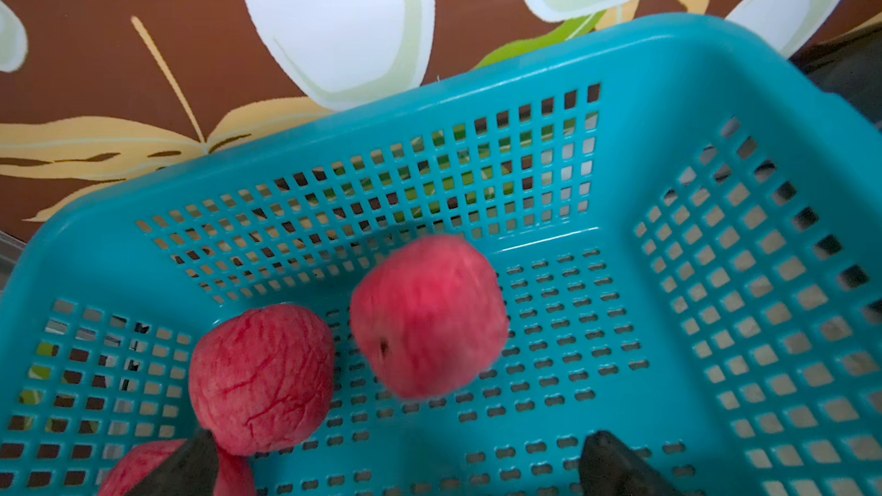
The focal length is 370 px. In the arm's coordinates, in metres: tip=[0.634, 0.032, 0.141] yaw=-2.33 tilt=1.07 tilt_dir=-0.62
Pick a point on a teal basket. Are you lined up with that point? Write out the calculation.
Teal basket: at (698, 220)
Spot straight below the gripper: (458, 479)
Error right in the image: about 0.120 m
Error up in the image: about 0.088 m
Image right, in the arm's axes = (cos(yaw), sin(yaw)) = (cos(-2.33), sin(-2.33)) = (-0.688, -0.725)
Image up, in the arm's axes = (-sin(yaw), cos(yaw)) = (0.725, -0.688)
Move = error right * image right + error up * image up = 0.120 * (-0.688, -0.725) + 0.088 * (0.725, -0.688) = (-0.019, -0.148) m
New position = tip + move = (0.634, 0.032) + (-0.019, -0.148) = (0.615, -0.116) m
Distance to move = sqrt((-0.019)^2 + (-0.148)^2) = 0.149 m
Lined up (within 0.02 m)? 0.149 >= 0.02, so no
